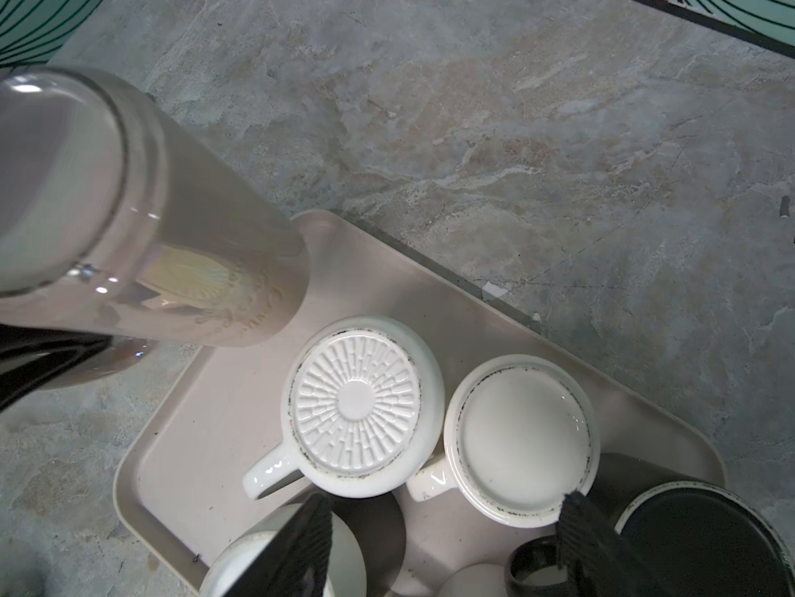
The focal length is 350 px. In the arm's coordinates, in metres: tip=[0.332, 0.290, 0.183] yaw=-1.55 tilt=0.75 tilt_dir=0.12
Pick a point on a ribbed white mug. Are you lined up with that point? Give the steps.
Ribbed white mug: at (356, 405)
Going straight down, the gripper lands at: (455, 465)
Error right in the image ≈ -0.052 m
Error up in the image ≈ 0.028 m
Image right, in the arm's axes = (cos(yaw), sin(yaw)) = (cos(-1.55), sin(-1.55)) = (0.021, -1.000)
Image up, in the arm's axes = (-sin(yaw), cos(yaw)) = (1.000, 0.021)
Move = error right × image right + error up × image up = -0.052 × (0.021, -1.000) + 0.028 × (1.000, 0.021) = (0.027, 0.053) m
New position = tip + move = (0.332, 0.290) + (0.027, 0.053) = (0.359, 0.343) m
Length of the move = √(0.027² + 0.053²) = 0.059 m
Lined up (within 0.02 m)? 0.059 ≥ 0.02, so no
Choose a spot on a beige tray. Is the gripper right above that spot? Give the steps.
Beige tray: at (210, 426)
Going straight down, the gripper lands at: (455, 465)
Error right in the image ≈ -0.199 m
Error up in the image ≈ 0.016 m
Image right, in the arm's axes = (cos(yaw), sin(yaw)) = (cos(-1.55), sin(-1.55)) = (0.021, -1.000)
Image up, in the arm's axes = (-sin(yaw), cos(yaw)) = (1.000, 0.021)
Move = error right × image right + error up × image up = -0.199 × (0.021, -1.000) + 0.016 × (1.000, 0.021) = (0.012, 0.199) m
New position = tip + move = (0.332, 0.290) + (0.012, 0.199) = (0.344, 0.489) m
Length of the move = √(0.012² + 0.199²) = 0.199 m
Lined up (within 0.02 m)? 0.199 ≥ 0.02, so no
